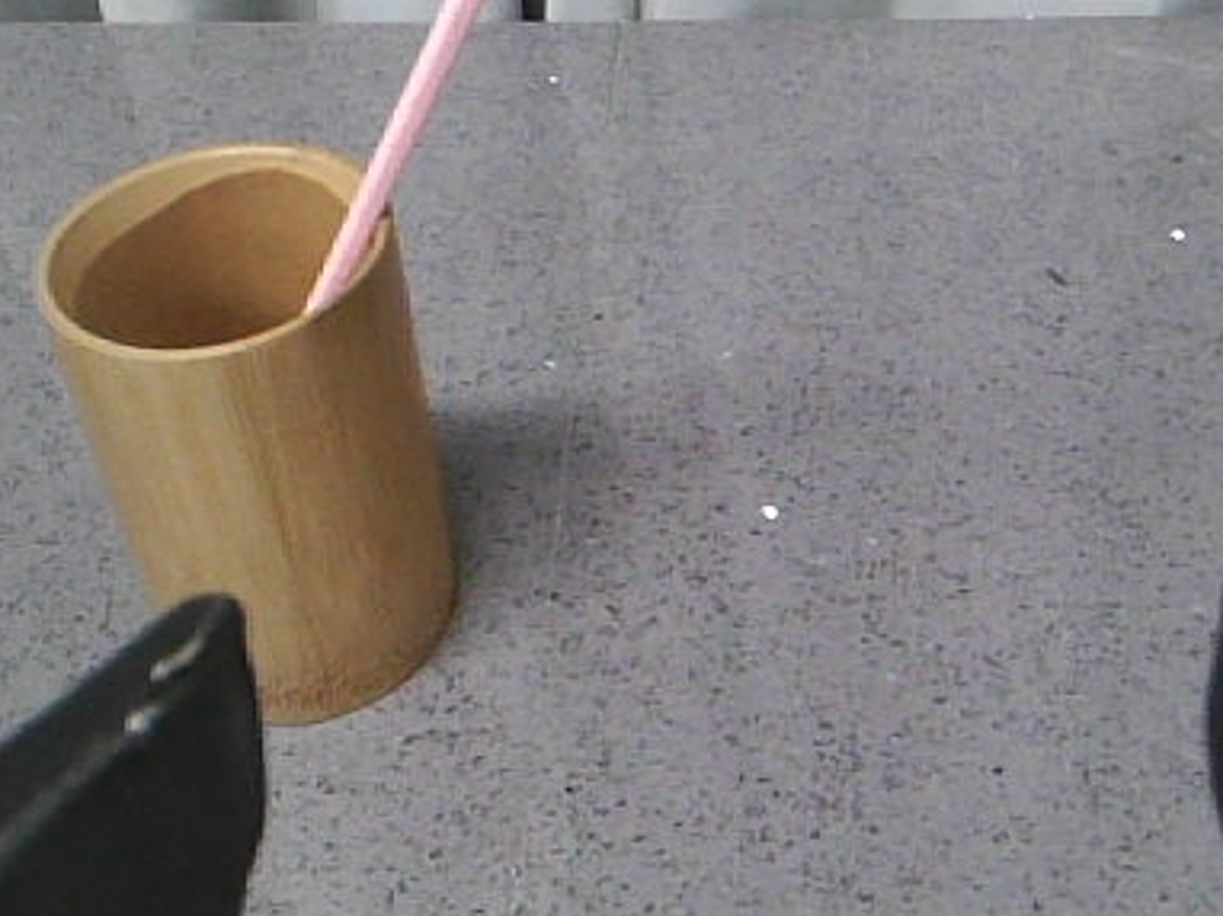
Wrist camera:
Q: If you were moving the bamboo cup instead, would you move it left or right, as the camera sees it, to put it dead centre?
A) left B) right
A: B
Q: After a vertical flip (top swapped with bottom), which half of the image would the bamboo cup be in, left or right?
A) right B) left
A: B
